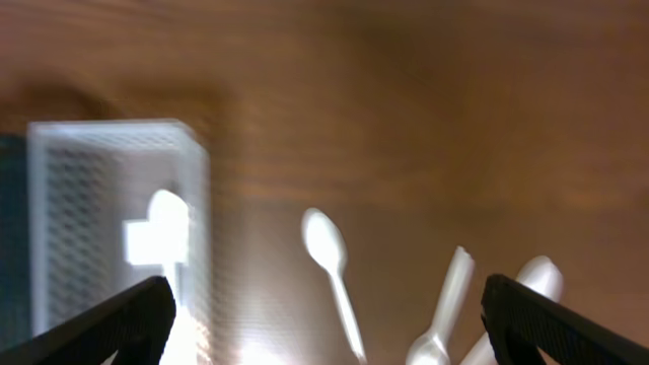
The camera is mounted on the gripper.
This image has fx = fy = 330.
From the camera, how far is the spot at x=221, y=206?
Around 364 millimeters.
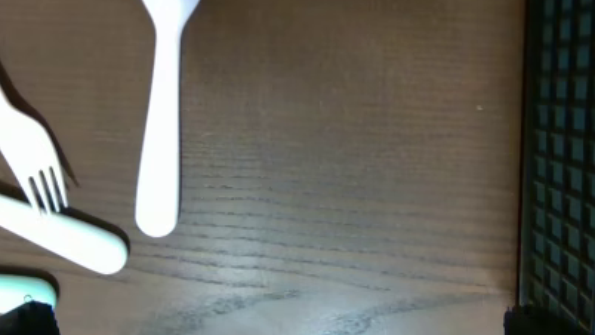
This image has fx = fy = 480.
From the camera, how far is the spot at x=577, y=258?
Around 202 millimeters.
